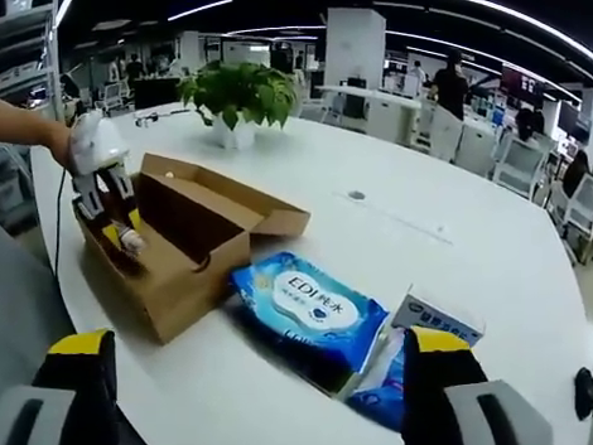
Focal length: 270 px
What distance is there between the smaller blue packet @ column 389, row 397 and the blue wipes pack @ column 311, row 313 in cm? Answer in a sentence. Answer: The actual distance between the smaller blue packet @ column 389, row 397 and the blue wipes pack @ column 311, row 313 is close to 12.7 cm.
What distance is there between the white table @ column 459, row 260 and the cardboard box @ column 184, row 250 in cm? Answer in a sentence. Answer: The actual distance between the white table @ column 459, row 260 and the cardboard box @ column 184, row 250 is close to 50.2 cm.
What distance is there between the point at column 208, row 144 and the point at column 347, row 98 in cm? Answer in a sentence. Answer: The actual distance between the point at column 208, row 144 and the point at column 347, row 98 is close to 432.5 cm.
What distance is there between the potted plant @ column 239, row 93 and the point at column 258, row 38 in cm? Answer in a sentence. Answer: The actual distance between the potted plant @ column 239, row 93 and the point at column 258, row 38 is close to 600.0 cm.
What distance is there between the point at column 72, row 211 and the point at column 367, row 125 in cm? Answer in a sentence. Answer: The actual distance between the point at column 72, row 211 and the point at column 367, row 125 is close to 322.3 cm.
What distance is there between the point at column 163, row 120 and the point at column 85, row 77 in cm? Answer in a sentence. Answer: The actual distance between the point at column 163, row 120 and the point at column 85, row 77 is close to 554.1 cm.
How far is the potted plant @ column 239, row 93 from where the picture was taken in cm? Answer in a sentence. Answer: Looking through the camera, the potted plant @ column 239, row 93 is about 68.9 cm away.
